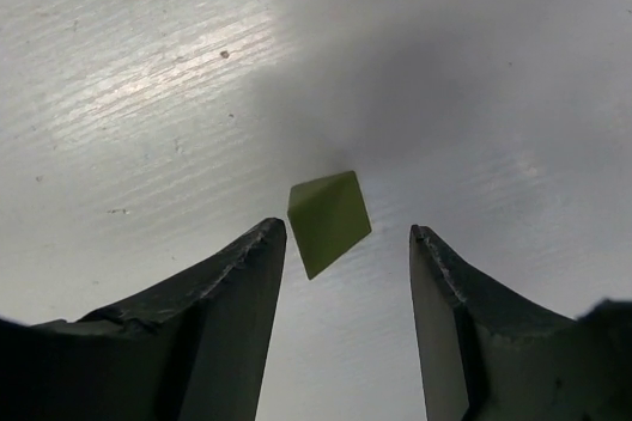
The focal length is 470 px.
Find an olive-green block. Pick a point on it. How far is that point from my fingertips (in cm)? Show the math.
Where the fingertips would meet: pixel (343, 232), depth ≈ 14.9 cm
Olive-green block: pixel (327, 221), depth ≈ 17.9 cm
Ahead = object depth - fingertip depth = 17.9 - 14.9 = 3.0 cm
Right of the fingertips ≈ -0.7 cm
Down from the fingertips ≈ -0.1 cm
Distance = √(ahead² + right² + down²) = √(3.0² + (-0.7)² + (-0.1)²) = 3.1 cm
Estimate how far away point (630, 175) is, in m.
0.21
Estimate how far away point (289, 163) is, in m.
0.19
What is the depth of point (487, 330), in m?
0.06
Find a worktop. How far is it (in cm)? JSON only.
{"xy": [518, 68], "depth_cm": 18.8}
